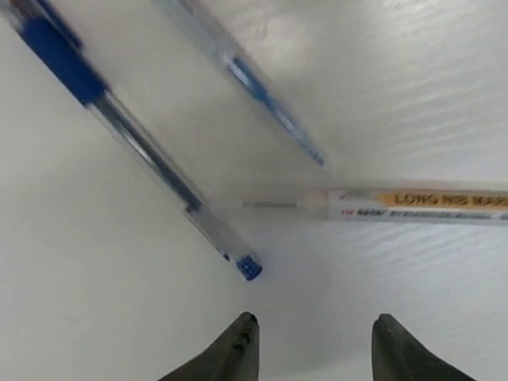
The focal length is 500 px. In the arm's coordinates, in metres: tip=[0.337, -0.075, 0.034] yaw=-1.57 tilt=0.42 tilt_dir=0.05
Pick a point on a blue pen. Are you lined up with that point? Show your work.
Blue pen: pixel (31, 15)
Going straight down, the gripper lands at: (318, 256)
Gap right in the image ≈ -0.089 m
Gap up in the image ≈ 0.085 m
Image right, in the arm's axes = (cos(yaw), sin(yaw)) = (cos(-1.57), sin(-1.57)) = (0.001, -1.000)
Image up, in the arm's axes = (-sin(yaw), cos(yaw)) = (1.000, 0.001)
Move = gap right · image right + gap up · image up = -0.089 · (0.001, -1.000) + 0.085 · (1.000, 0.001) = (0.085, 0.089) m
Target = tip + move = (0.337, -0.075) + (0.085, 0.089) = (0.422, 0.014) m
Length of the move = √(0.085² + 0.089²) = 0.123 m
Lined up (within 0.02 m)? 0.123 ≥ 0.02, so no
